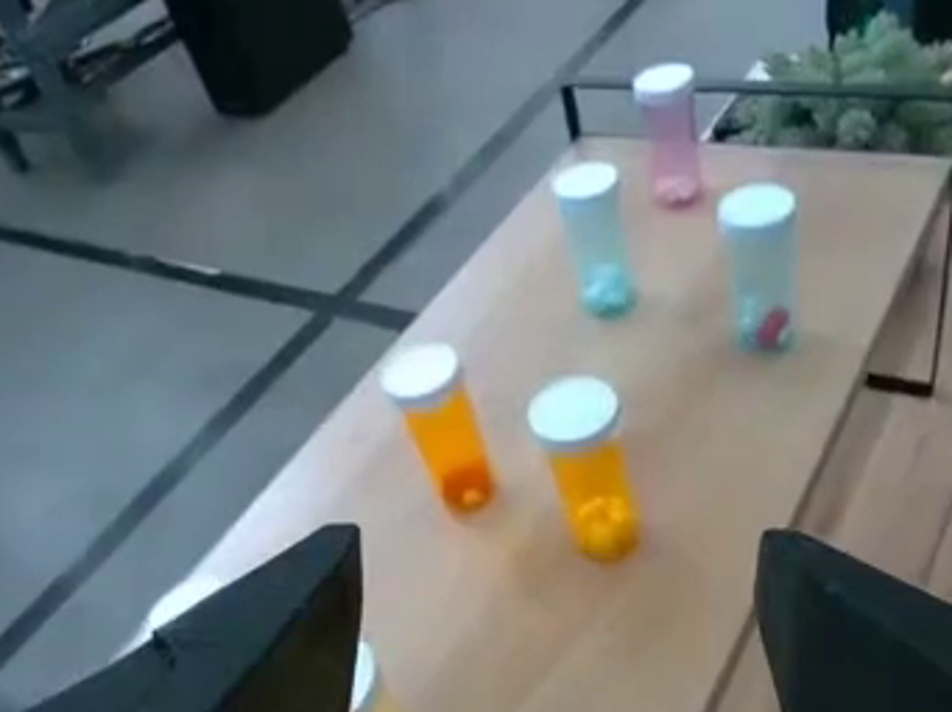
Trimming the image upward from its lower edge, which of the pink bottle at column 665, row 82 or the white cap at column 573, row 411 is the first to be trimmed off?
=> The white cap
Does the pink bottle at column 665, row 82 miss out on being the less distant of it and the white cap at column 573, row 411 from the lens?
=> Yes
Should a stitched panorama frame go on the left or right edge to reveal more space on the pink bottle at column 665, row 82's side of the gripper?
=> Right
To get the pink bottle at column 665, row 82 centred in the shot as soon as possible, should the camera turn right or left?
=> Right
